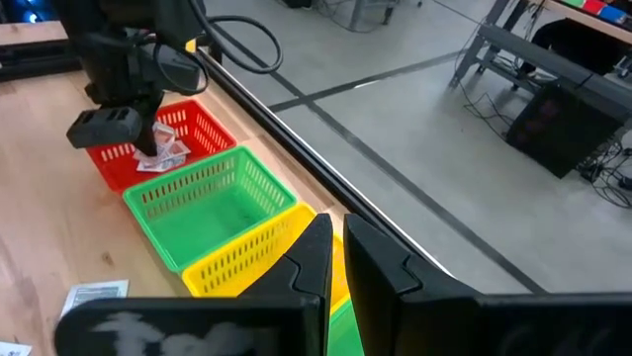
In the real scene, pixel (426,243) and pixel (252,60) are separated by 1.77 m, point to point.
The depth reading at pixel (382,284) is 0.07 m.
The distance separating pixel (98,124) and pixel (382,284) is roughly 0.30 m.
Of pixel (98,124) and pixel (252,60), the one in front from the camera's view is pixel (98,124).
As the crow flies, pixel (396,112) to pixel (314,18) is 1.52 m.
